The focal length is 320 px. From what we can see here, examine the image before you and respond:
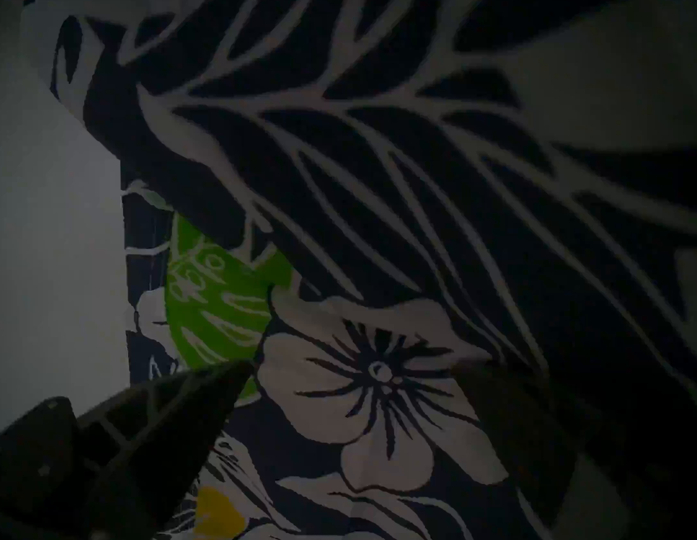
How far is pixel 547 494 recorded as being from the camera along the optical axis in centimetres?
6.0

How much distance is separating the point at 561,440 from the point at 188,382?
0.091 metres

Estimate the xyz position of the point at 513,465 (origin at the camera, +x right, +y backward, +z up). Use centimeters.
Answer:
(4.3, -7.4, -5.2)

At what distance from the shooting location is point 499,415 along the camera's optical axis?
8.0cm

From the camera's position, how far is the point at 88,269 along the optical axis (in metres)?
0.244

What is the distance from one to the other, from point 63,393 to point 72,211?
0.566ft

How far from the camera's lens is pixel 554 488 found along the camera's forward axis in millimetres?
58

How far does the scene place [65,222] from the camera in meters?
0.233

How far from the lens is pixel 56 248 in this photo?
23.3 centimetres

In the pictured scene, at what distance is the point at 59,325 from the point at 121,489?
28.5 cm

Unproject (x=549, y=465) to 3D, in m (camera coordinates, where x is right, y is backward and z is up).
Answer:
(0.045, -0.061, -0.044)

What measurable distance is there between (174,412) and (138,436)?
1.0cm

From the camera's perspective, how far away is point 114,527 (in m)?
0.047

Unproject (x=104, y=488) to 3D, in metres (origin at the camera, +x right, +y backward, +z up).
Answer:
(-0.046, -0.047, -0.041)

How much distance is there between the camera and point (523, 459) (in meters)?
0.069

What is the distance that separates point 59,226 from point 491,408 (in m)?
0.331

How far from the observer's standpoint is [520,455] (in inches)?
2.80

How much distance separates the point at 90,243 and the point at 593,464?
13.11 inches
